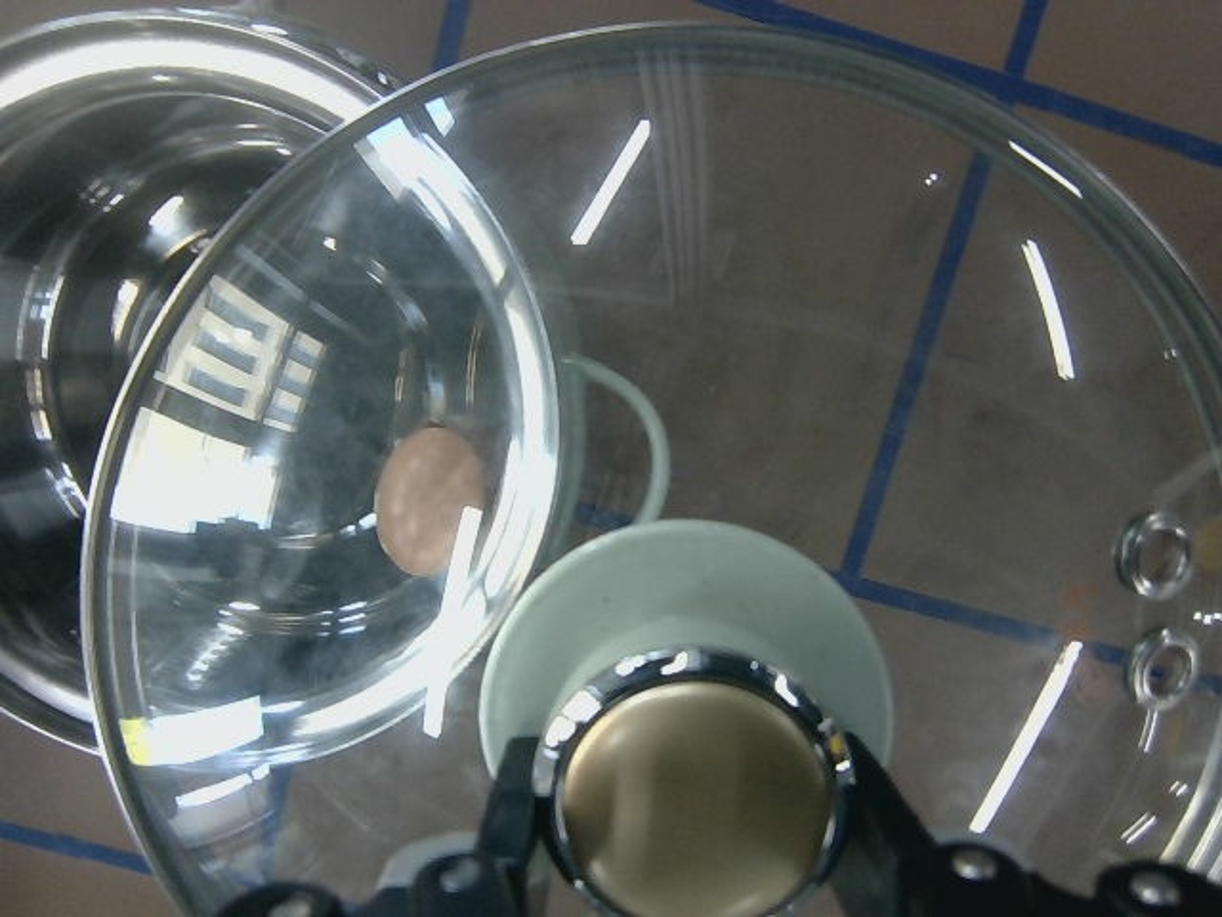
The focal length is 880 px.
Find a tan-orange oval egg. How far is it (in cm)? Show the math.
Pixel: (430, 478)
Endpoints: (388, 555), (464, 438)
Size in the image = sqrt((464 - 388)^2 + (555 - 438)^2) = 140 px
Actual size ≈ 4.5 cm
Depth = focal length * actual size / size in the image = 880 * 4.5 / 140 = 28.3 cm
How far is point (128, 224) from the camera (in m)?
0.347
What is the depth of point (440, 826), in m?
0.260
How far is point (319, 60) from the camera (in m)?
0.275
